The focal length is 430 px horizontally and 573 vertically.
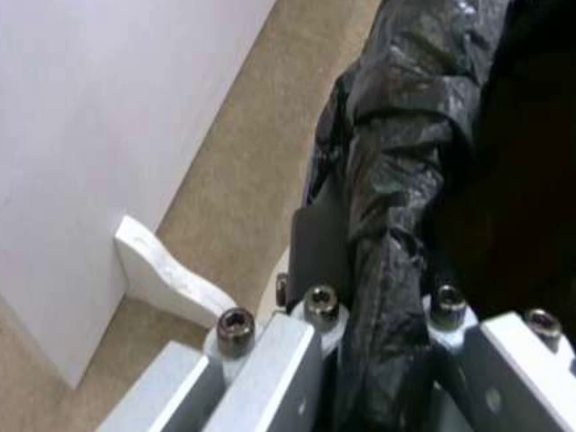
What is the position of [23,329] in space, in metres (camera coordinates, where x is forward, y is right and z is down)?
(0.375, -0.220, 0.071)

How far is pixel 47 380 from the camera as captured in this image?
1.634ft

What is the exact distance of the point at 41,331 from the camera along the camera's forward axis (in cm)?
38.9

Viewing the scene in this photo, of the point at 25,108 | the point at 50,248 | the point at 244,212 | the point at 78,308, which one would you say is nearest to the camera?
the point at 25,108

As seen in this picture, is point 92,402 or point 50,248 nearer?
point 50,248

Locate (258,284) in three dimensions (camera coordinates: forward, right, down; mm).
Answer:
(570, -37, 67)

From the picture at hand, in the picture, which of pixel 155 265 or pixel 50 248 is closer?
pixel 50 248

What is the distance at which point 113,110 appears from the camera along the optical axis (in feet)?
1.304

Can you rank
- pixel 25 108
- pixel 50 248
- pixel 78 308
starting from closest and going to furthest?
pixel 25 108 → pixel 50 248 → pixel 78 308

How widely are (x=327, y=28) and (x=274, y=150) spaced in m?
0.258

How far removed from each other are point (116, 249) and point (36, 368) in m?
0.143

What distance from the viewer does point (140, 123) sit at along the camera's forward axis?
17.70 inches

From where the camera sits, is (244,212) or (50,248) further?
(244,212)

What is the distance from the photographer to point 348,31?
2.672 feet

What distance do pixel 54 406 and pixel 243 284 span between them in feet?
0.759

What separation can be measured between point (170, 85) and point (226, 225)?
17.4 cm

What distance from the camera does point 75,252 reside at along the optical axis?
40.5cm

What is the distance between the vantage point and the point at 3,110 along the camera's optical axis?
0.923 feet

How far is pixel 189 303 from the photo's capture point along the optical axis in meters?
0.508

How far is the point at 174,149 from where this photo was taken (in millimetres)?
544

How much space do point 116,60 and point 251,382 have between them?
0.355 meters

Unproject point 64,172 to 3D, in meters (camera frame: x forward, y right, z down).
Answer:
(0.356, -0.179, -0.027)

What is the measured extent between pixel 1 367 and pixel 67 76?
30.8cm
